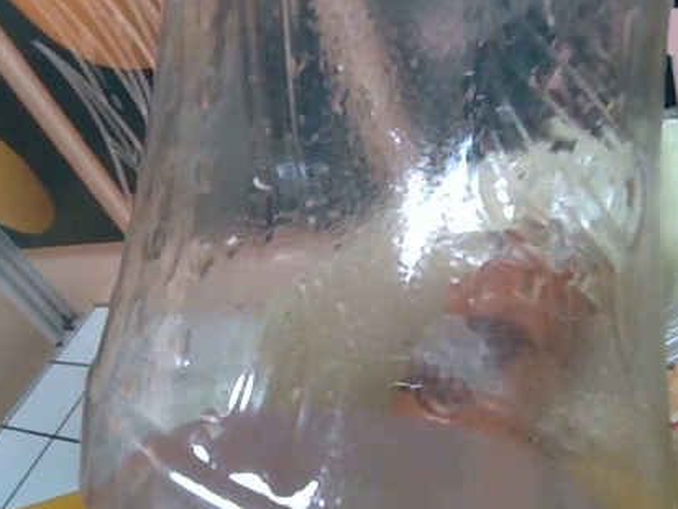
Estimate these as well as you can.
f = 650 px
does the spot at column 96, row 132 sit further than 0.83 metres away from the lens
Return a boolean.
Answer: false
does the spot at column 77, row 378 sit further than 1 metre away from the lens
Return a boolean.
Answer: false
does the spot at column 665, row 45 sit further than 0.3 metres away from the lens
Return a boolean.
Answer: true
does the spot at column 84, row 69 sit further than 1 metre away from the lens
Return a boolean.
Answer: false
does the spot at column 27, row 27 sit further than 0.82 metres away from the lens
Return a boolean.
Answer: false
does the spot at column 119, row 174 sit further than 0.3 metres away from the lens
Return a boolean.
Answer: true
